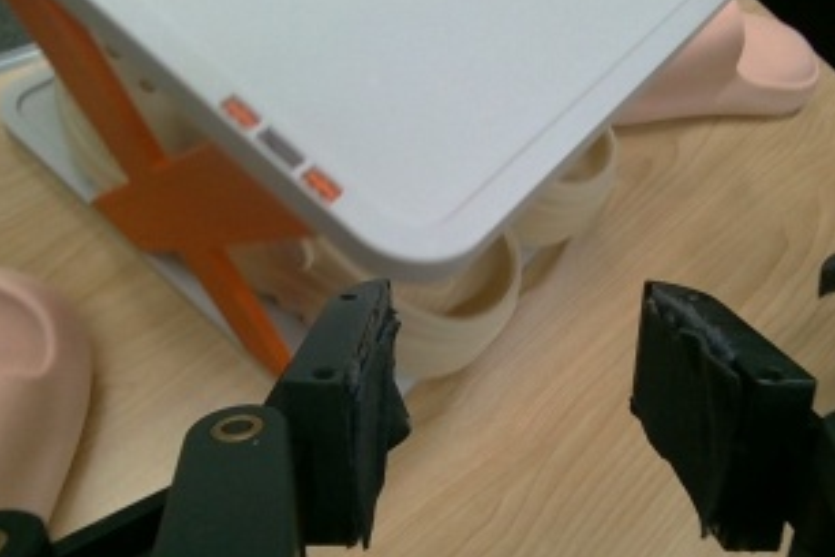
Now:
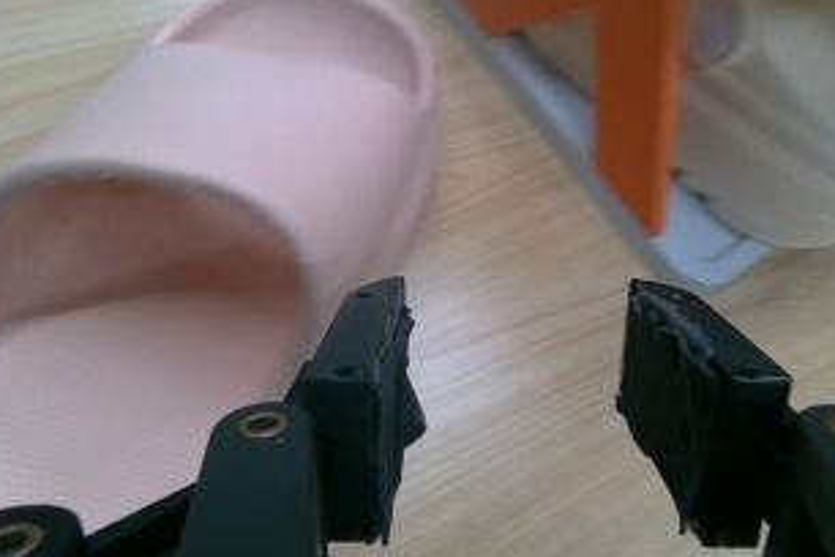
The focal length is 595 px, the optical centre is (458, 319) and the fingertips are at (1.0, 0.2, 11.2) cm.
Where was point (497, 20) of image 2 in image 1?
[150, 243]
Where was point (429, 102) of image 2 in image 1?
[51, 363]
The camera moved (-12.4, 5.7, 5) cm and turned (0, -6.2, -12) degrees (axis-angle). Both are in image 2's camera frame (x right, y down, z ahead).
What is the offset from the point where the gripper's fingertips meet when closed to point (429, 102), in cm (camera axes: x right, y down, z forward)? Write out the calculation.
Same point in image 1: (51, 363)
Lens distortion: small
Without the rotation = (51, 363) rotated by (0, 6.2, 12) degrees = (139, 287)
Shift in x = 139 - 429 = -290 px
Pixels from centre = 139 - 458 = -319 px
Depth = (focal length × move right - pixels from centre × move ahead) / shift = (595 × (-12.4) - (-319) × 5) / (-290) = (-7378 - (-1595)) / (-290) = -5783 / (-290) = 19.9 cm
Right of the camera = (x - centre x) × depth / focal length = (429 - 458) × 19.9 / 595 = -1.0 cm
Down from the camera = (y - centre y) × depth / focal length = (102 - 319) × 19.9 / 595 = -7.3 cm
Offset = (right, down, depth) - fingertips = (-1.0, -7.3, 19.9) - (1.0, 0.2, 11.2) = (-2.0, -7.5, 8.7) cm
Between the fingers? no
